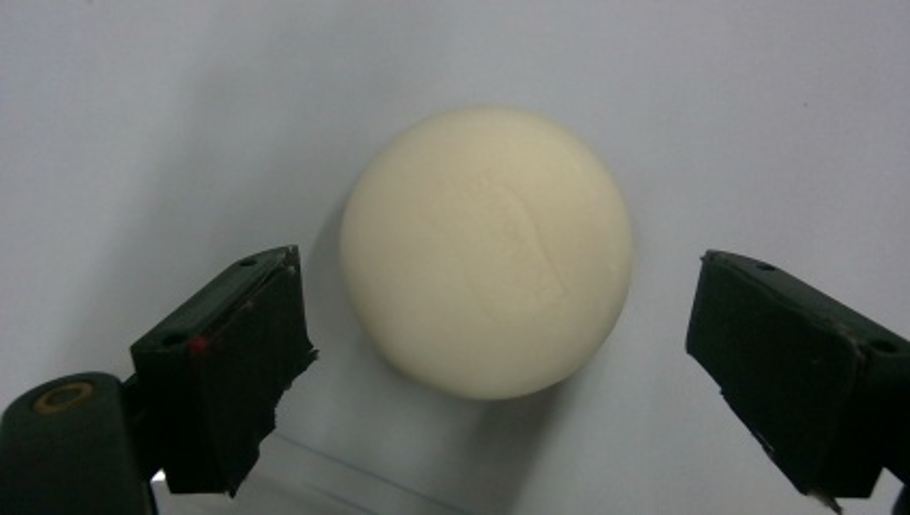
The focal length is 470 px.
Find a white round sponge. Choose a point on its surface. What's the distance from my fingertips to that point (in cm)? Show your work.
Where the fingertips would meet: at (494, 288), depth ≈ 11.4 cm
White round sponge: at (488, 232), depth ≈ 9.7 cm
Ahead = object depth - fingertip depth = 9.7 - 11.4 = -1.7 cm
Right of the fingertips ≈ -0.3 cm
Down from the fingertips ≈ -1.3 cm
Total distance = √(ahead² + right² + down²) = √((-1.7)² + (-0.3)² + (-1.3)²) = 2.2 cm
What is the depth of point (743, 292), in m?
0.080
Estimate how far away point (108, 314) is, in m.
0.130
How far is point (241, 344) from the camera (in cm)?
7.3
